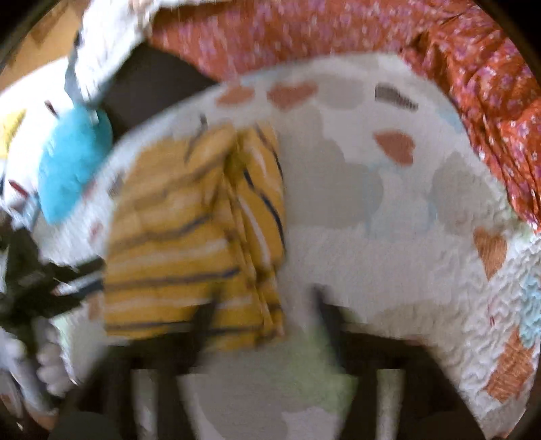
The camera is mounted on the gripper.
- the surface at x=230, y=162 ↔ the surface at x=348, y=212 distance: 13.9 cm
- the surface at x=230, y=162 camera depth: 22.1 cm
- the surface at x=175, y=138 to the surface at x=228, y=61 dist: 21.7 cm
- distance camera to the surface at x=228, y=61: 33.9 cm
